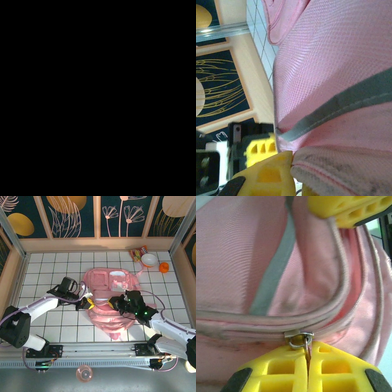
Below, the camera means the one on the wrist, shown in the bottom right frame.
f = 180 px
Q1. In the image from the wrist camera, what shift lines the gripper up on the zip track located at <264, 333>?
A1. Adjust 0.021 m left and 0.011 m up.

